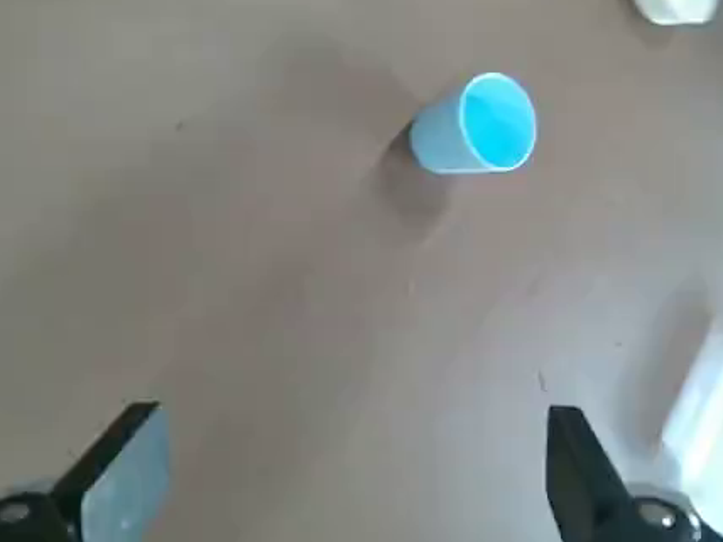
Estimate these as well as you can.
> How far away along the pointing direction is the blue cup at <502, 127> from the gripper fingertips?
39.6 centimeters
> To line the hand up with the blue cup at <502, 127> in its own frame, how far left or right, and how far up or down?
Right: 9.0 centimeters; up: 6.4 centimeters
